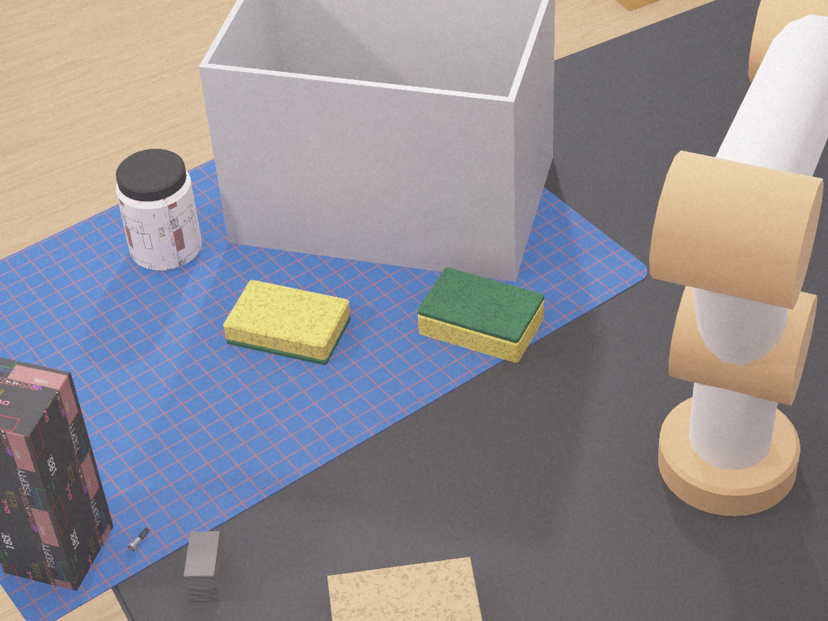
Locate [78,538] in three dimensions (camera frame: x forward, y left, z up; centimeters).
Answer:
(136.3, 27.8, -18.9)

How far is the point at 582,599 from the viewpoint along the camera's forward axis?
53.14 inches

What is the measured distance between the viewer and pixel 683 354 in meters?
1.31

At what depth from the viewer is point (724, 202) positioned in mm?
1102

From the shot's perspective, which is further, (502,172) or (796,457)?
(502,172)

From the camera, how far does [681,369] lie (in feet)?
4.34

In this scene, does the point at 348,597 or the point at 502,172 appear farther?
the point at 502,172

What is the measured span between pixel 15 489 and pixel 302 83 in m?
0.47

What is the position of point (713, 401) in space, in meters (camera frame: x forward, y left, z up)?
(1.350, -0.246, -0.075)

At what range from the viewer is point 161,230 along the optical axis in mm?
1619

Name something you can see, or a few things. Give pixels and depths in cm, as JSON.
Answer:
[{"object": "bolt", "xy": [138, 539], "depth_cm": 140.8}, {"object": "sponge", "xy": [287, 322], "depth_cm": 156.2}]

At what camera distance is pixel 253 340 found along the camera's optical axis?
5.135 ft

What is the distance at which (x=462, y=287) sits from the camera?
1576 millimetres

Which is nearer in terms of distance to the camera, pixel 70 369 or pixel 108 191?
pixel 70 369

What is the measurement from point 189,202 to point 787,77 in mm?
639

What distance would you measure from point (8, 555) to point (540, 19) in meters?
0.69

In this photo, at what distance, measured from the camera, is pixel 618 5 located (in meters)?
3.19

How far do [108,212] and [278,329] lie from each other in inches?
11.41
